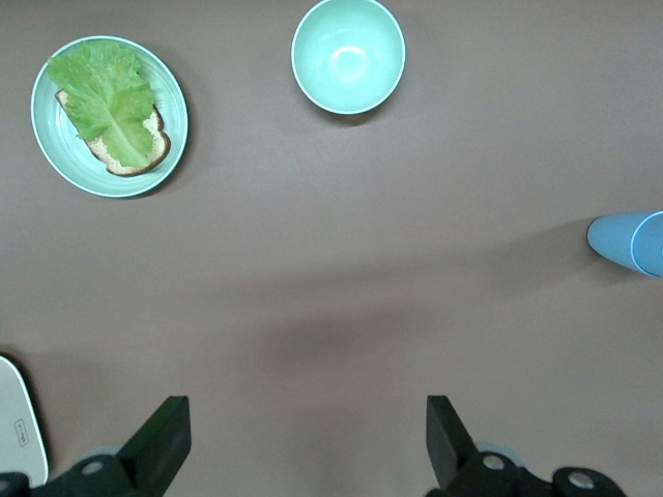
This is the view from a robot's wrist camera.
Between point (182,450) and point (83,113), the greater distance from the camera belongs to point (83,113).
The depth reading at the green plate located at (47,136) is 518 millimetres.
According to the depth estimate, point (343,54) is 509 millimetres from the camera.
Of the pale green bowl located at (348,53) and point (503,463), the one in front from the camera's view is point (503,463).
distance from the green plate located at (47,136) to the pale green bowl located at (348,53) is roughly 405 millimetres
